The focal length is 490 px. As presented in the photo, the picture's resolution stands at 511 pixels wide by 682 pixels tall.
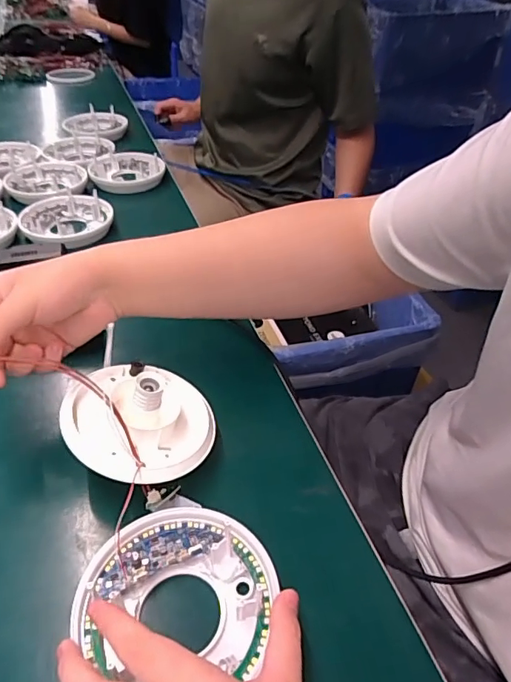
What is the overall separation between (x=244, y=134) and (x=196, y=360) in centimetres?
73.8

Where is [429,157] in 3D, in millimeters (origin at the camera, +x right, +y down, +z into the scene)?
(685, -723, 1931)

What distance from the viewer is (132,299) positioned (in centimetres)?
42.5

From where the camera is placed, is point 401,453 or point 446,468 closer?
point 446,468

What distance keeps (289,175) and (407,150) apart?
3.355 ft

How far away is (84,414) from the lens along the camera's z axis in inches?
15.55

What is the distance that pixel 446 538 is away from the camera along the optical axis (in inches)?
16.91

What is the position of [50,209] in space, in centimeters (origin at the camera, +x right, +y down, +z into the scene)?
(-31.2, -20.0, 74.6)

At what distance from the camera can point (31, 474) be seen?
1.387 feet

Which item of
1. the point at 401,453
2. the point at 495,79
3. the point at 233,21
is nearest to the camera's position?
the point at 401,453

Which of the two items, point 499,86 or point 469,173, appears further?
point 499,86

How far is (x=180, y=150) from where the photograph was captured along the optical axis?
1.325m

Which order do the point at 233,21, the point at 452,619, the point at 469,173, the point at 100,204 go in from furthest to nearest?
the point at 233,21, the point at 100,204, the point at 452,619, the point at 469,173

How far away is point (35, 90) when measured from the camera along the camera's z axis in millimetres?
1281

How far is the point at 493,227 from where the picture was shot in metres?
0.328

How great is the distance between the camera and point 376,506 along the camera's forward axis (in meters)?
0.519

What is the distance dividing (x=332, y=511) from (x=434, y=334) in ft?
1.652

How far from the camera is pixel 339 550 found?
37.4 centimetres

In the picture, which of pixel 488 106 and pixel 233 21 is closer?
pixel 233 21

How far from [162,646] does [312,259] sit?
30.5cm

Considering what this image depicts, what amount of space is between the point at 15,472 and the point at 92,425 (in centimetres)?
9.5

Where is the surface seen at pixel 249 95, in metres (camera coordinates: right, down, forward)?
(-0.013, -0.505, 1.010)

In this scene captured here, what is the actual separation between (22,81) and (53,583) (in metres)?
1.366
